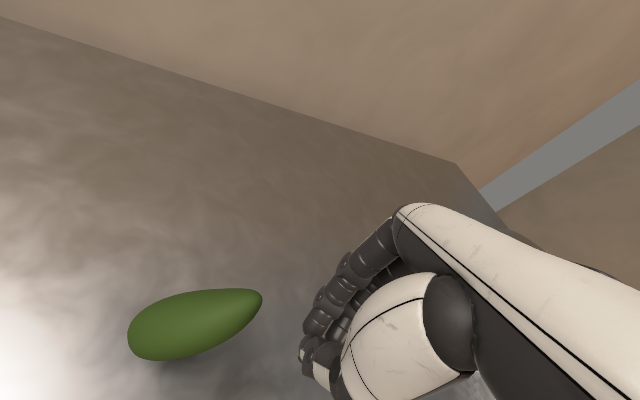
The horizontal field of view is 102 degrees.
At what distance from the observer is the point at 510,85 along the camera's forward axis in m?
1.12

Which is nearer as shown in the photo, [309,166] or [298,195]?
[298,195]

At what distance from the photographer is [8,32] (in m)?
0.35

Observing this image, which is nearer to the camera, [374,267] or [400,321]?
[400,321]

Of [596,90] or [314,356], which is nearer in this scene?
[314,356]

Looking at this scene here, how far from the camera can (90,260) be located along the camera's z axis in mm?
249

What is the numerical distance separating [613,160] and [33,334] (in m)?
3.99

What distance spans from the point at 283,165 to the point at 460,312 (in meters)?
0.44

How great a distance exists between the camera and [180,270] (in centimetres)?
28.7

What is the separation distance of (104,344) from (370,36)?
0.83 metres

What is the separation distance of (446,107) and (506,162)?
3.454 feet

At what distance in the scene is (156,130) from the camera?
387 millimetres

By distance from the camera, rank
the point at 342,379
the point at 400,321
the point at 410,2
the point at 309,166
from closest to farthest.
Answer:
the point at 400,321 < the point at 342,379 < the point at 309,166 < the point at 410,2

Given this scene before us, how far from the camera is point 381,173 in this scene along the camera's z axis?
715 mm

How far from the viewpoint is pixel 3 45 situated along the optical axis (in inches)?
13.31

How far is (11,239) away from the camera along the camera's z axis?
0.748 feet

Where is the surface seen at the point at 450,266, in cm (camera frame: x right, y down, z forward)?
(5.0, 2.5, 9.9)

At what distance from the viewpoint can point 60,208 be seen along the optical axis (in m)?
0.26

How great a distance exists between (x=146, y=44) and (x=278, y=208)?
0.49 metres

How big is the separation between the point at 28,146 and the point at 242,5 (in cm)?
48.9

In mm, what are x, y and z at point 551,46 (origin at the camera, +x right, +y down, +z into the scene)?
(897, -595, 1006)

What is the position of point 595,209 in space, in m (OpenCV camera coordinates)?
(2.832, 0.098, 2.668)

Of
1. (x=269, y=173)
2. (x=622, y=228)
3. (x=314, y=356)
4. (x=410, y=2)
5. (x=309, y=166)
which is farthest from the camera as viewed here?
(x=622, y=228)
